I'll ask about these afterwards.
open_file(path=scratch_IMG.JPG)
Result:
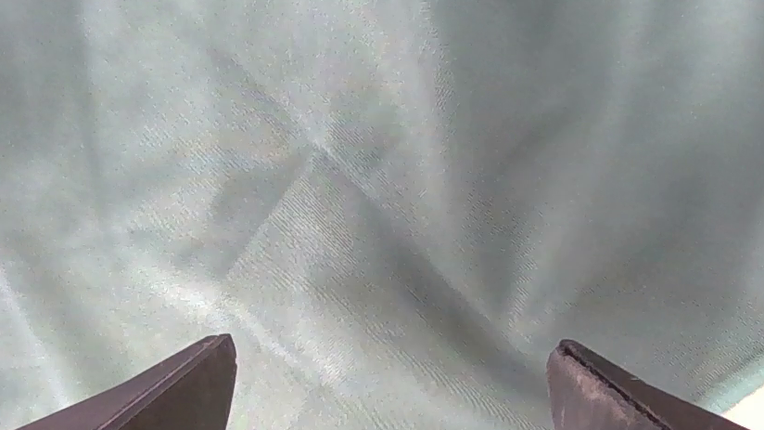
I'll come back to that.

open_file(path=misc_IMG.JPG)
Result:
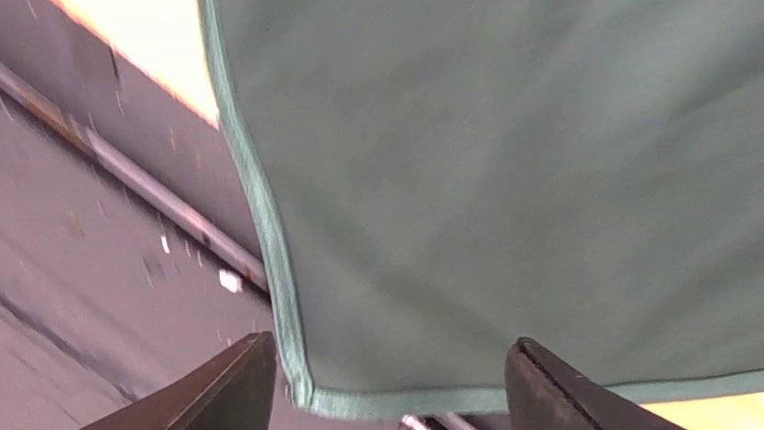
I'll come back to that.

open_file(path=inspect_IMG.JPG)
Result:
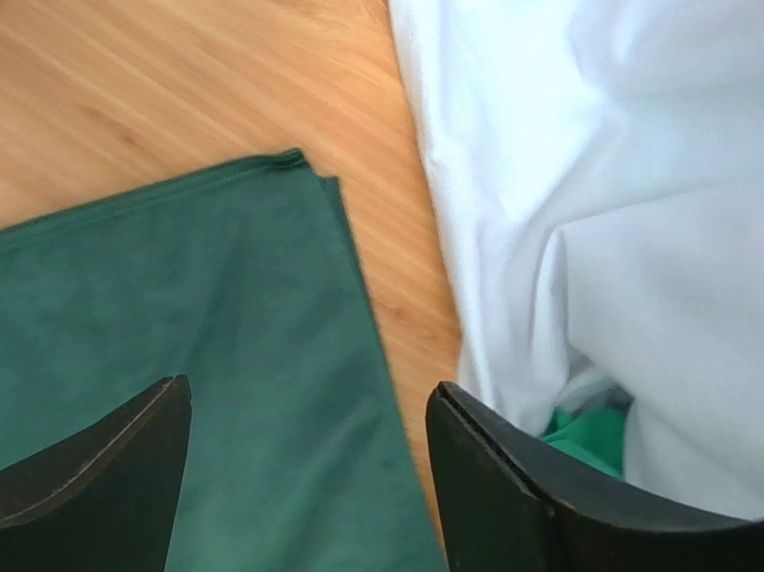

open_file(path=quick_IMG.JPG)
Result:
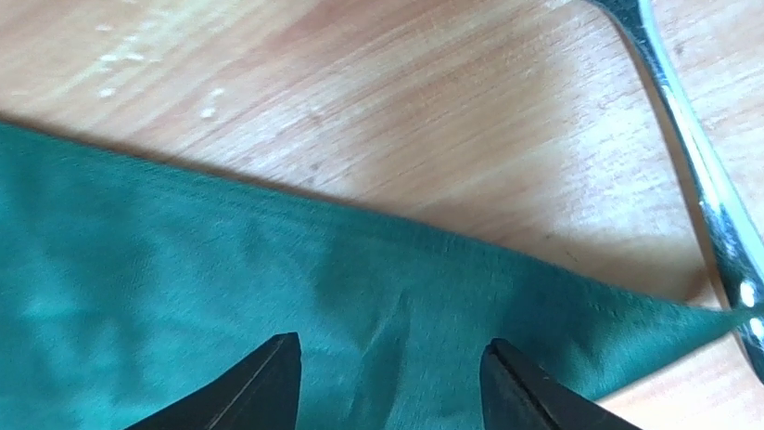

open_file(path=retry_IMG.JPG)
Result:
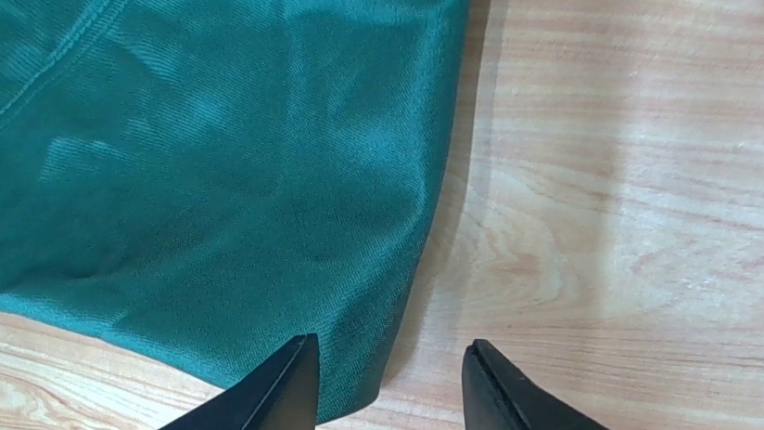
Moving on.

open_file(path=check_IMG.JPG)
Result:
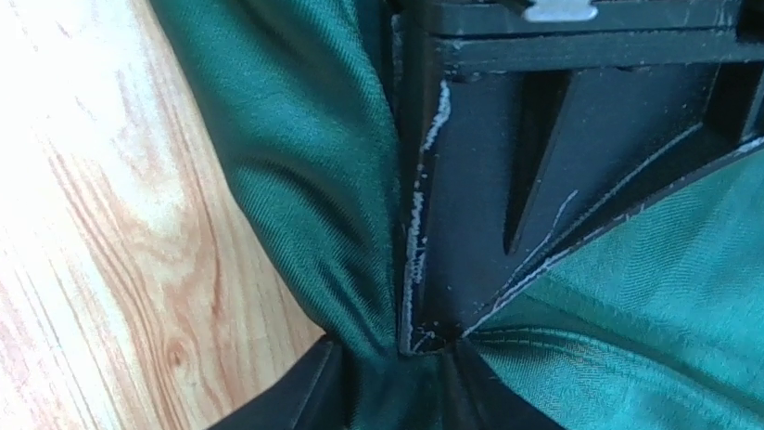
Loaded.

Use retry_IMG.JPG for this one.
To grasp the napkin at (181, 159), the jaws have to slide left.
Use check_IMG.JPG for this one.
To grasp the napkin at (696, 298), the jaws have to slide right.
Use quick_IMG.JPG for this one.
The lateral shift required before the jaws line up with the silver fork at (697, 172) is 72 mm right.
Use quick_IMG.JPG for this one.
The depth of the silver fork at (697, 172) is 139 mm.
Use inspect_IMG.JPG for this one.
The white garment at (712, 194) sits 215 mm from the gripper's fingertips.
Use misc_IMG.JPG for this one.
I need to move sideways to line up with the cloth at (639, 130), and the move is 71 mm right.
